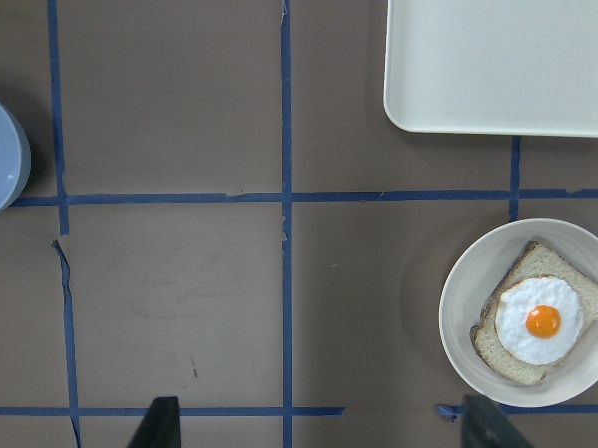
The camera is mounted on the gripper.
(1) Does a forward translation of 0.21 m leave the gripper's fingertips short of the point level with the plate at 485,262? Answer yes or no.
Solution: yes
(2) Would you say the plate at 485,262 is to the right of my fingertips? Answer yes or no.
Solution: yes
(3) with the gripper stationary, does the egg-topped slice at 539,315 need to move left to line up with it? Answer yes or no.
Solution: yes
